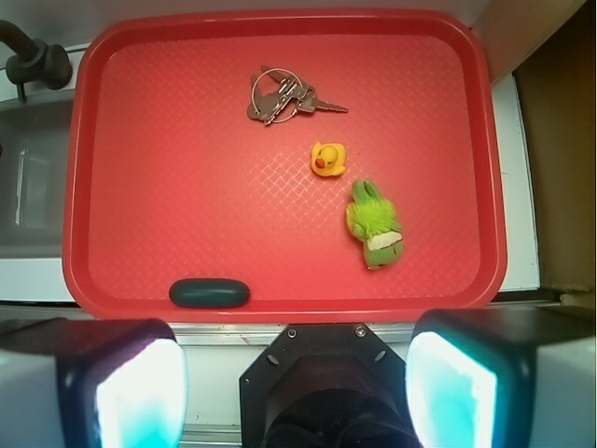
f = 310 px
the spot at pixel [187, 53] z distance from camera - 315 millimetres.
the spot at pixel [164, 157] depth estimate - 305 millimetres.
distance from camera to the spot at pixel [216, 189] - 302 millimetres.
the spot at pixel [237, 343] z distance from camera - 296 millimetres.
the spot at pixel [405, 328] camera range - 286 millimetres.
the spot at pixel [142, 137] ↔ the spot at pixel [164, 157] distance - 32 millimetres.
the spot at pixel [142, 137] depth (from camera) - 308 millimetres.
